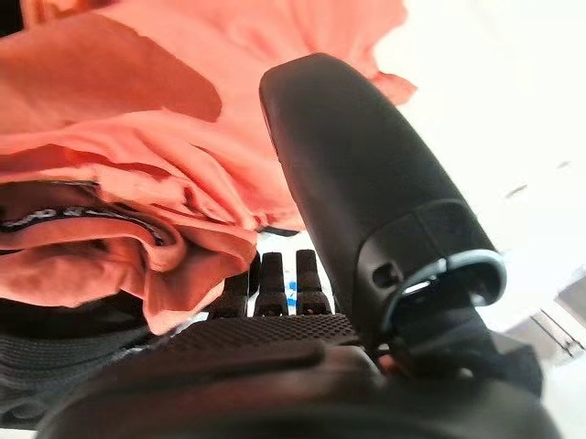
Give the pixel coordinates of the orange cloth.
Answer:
[138,183]

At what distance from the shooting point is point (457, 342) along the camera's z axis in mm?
48

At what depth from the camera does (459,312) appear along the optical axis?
50 mm
